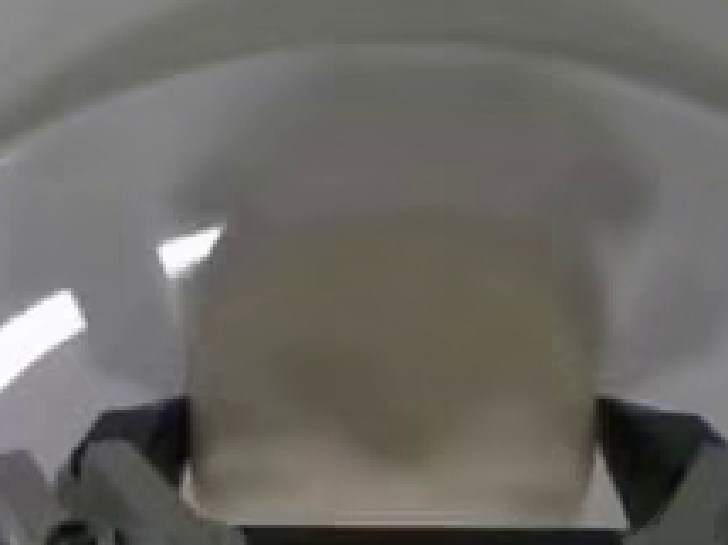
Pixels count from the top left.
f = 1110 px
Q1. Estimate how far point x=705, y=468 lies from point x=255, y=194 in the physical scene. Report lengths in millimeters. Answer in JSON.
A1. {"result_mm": 100}

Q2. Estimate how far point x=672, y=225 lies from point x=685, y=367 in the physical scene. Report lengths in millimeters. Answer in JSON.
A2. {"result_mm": 31}

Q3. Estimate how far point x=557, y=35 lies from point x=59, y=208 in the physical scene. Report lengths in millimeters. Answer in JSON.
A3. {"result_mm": 113}

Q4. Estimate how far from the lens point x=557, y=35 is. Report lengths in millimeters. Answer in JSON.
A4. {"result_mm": 243}

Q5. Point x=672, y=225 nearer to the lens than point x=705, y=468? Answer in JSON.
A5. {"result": false}

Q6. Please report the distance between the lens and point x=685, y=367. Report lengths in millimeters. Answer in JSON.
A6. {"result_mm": 241}

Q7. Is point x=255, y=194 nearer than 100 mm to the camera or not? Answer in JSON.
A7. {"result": false}

